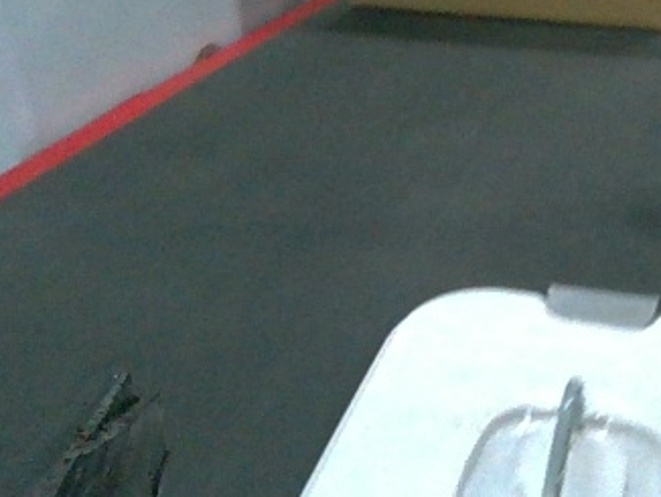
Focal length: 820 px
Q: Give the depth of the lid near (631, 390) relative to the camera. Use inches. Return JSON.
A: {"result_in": 16.3}
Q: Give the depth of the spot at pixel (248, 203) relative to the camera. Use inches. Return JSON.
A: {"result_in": 26.8}
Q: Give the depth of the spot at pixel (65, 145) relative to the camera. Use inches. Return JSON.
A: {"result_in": 33.5}
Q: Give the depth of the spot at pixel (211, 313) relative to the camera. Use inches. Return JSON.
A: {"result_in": 21.5}
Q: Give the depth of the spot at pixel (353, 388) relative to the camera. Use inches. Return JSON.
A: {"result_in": 18.3}
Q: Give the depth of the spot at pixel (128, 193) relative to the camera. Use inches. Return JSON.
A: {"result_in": 28.2}
